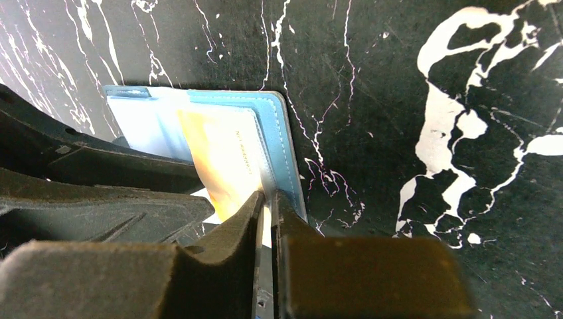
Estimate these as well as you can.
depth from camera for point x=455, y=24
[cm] 7.3 cm
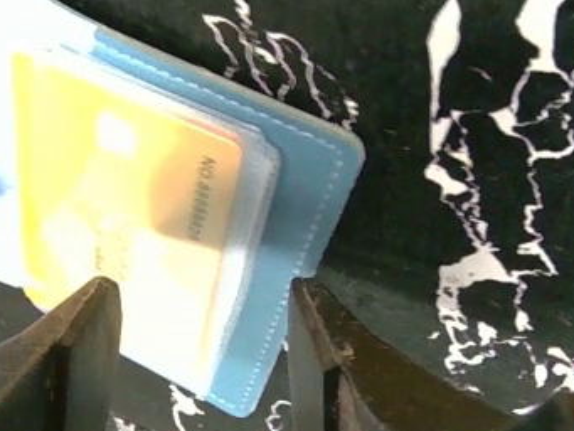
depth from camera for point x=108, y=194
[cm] 16.7 cm
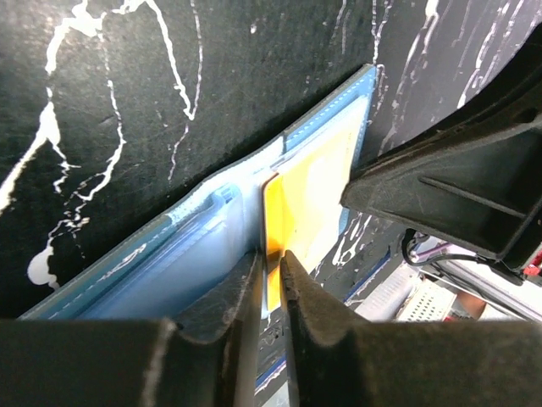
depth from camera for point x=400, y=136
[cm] 21.9 cm
